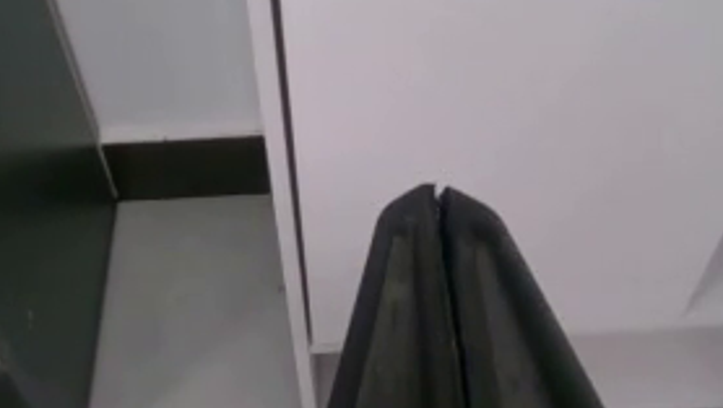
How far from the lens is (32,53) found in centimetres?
62.3

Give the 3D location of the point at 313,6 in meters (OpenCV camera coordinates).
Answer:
(-0.020, -0.081, 0.357)

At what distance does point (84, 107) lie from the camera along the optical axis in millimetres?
739

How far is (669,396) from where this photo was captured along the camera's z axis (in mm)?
661

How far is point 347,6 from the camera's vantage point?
0.36 metres

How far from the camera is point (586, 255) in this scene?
49.9 centimetres

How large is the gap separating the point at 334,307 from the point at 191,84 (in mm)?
309

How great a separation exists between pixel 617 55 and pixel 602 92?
2.2cm

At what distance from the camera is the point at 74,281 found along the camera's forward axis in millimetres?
681

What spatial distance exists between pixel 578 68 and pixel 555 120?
0.105 feet

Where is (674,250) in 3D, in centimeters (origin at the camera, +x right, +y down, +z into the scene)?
(18.7, 2.8, 50.3)

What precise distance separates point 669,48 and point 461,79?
95mm

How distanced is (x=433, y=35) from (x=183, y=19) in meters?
0.38

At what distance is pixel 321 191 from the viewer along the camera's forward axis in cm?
44.2

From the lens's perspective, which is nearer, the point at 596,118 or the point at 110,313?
the point at 596,118

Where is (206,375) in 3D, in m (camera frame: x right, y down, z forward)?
(-0.130, 0.145, 0.707)

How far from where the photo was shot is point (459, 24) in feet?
1.20

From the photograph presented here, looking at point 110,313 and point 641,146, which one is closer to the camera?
point 641,146

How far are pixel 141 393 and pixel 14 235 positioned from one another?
0.20 m

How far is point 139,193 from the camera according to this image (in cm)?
83.3
